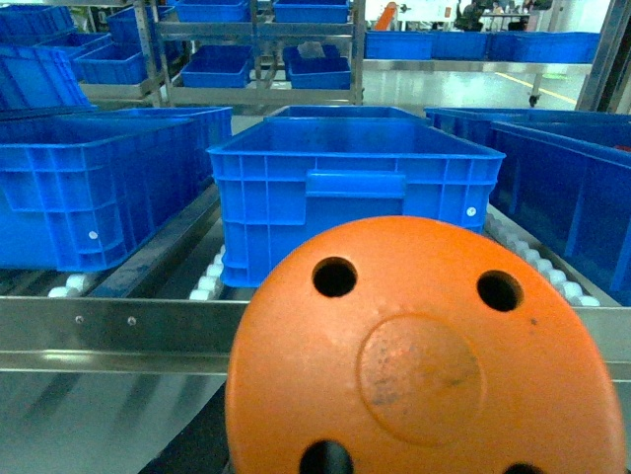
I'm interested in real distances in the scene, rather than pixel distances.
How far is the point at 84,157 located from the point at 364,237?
478 millimetres

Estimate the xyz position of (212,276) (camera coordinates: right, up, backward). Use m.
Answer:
(-0.144, -0.041, -0.518)

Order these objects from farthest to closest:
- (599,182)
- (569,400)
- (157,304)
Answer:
(599,182) > (157,304) > (569,400)

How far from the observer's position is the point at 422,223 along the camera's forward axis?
0.287 feet

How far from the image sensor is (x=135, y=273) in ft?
1.544

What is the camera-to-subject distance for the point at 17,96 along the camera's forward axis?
3.111 ft

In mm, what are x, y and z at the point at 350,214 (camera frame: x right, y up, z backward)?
(31, 35, -439)

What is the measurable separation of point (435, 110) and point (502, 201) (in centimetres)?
43.4

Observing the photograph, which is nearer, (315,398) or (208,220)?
(315,398)

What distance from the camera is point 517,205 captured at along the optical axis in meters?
0.722

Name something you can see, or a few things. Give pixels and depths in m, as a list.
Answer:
- orange cap (424, 356): 0.069 m

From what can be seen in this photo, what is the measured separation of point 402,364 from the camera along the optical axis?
0.068 m

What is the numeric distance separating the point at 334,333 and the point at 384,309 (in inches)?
0.40

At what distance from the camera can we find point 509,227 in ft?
2.278

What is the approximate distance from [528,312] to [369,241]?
0.108 feet

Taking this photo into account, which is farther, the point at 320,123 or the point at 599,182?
the point at 320,123

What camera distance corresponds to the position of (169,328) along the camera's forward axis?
0.428 m

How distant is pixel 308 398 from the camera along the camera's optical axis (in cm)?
6.8
